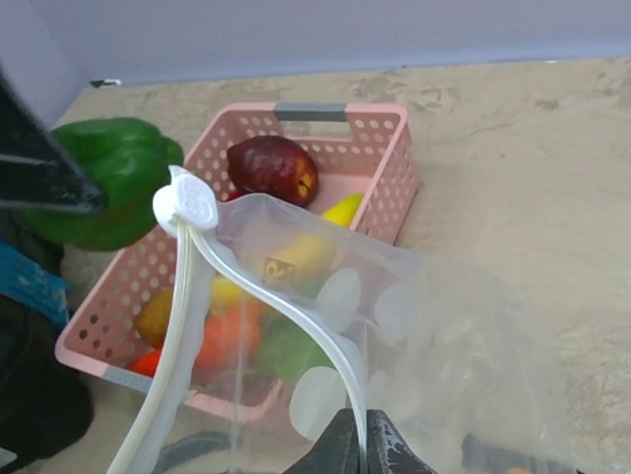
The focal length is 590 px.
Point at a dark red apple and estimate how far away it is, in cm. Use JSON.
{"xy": [271, 168], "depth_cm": 53.9}
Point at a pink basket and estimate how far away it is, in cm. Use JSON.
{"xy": [133, 271], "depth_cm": 50.8}
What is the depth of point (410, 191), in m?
0.53
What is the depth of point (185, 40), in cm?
78.4
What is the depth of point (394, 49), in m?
0.69
